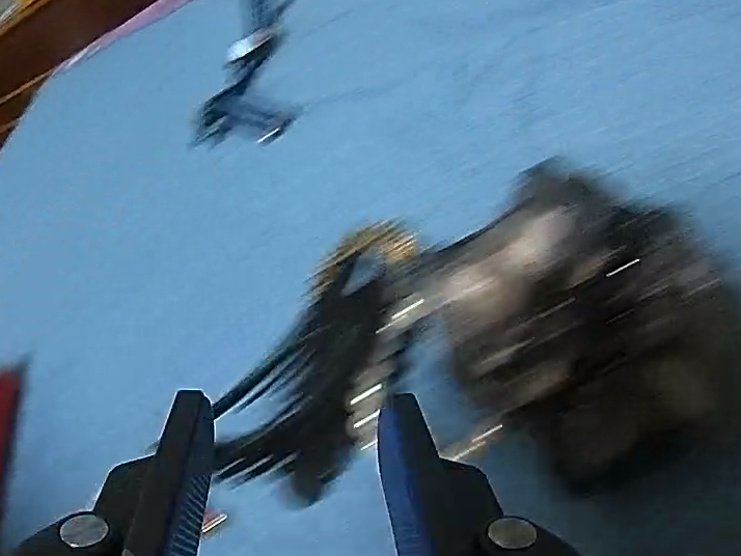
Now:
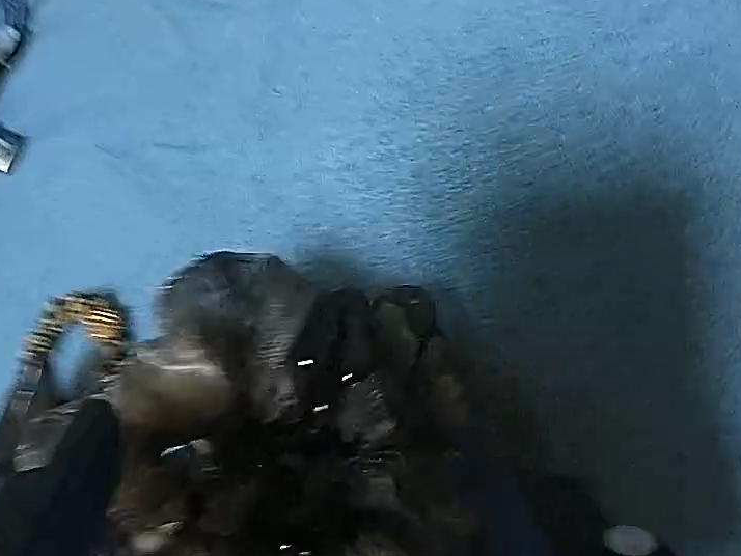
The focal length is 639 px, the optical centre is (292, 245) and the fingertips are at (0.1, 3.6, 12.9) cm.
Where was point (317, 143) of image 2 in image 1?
[573, 132]
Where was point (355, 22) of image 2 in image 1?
[594, 49]
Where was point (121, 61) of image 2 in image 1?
[385, 61]
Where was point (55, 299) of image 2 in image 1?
[341, 233]
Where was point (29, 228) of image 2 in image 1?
[303, 184]
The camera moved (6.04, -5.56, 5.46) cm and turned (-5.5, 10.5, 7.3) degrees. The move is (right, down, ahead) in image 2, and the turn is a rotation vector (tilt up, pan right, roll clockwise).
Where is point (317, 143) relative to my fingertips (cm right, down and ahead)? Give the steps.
In image 1: (573, 132)
Lens distortion: too large to triangulate
Depth: about 22.6 cm
Right of the camera = (x - centre x) * depth / focal length = (317 - 292) * 22.6 / 639 = 0.9 cm
Down from the camera = (y - centre y) * depth / focal length = (143 - 245) * 22.6 / 639 = -3.6 cm
From the fingertips = (right, down, depth) - fingertips = (0.9, -3.6, 22.6) - (0.1, 3.6, 12.9) = (0.8, -7.2, 9.7) cm
Is that point where the fingertips would close? no
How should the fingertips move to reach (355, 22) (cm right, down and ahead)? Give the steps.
In image 1: (594, 49)
Lens distortion: too large to triangulate
Depth: about 25.1 cm
Right of the camera: about 2.6 cm
Down from the camera: about -9.2 cm
From the fingertips = (right, down, depth) - fingertips = (2.6, -9.2, 25.1) - (0.1, 3.6, 12.9) = (2.5, -12.8, 12.2) cm
Is that point where the fingertips would close? no
